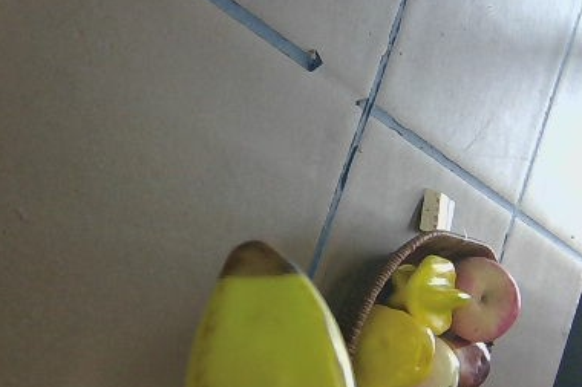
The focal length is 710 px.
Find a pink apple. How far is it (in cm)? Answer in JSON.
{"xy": [486, 317], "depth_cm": 69.5}
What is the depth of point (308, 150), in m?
0.556
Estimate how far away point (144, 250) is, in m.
0.451
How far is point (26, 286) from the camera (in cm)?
39.1
